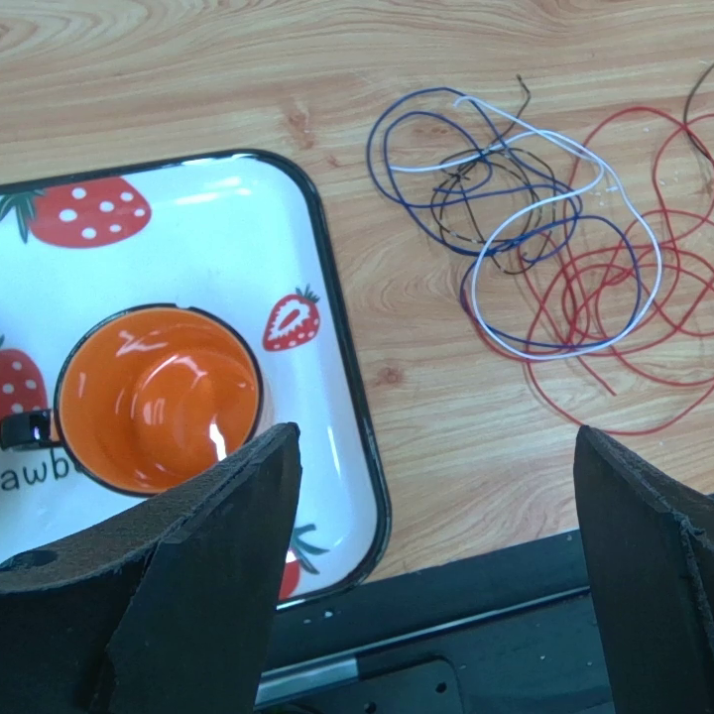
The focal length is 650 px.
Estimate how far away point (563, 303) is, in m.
0.42
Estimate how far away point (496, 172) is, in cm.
42.5
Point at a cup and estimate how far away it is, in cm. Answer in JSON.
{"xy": [154, 399], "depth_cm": 35.0}
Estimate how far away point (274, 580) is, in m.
0.12
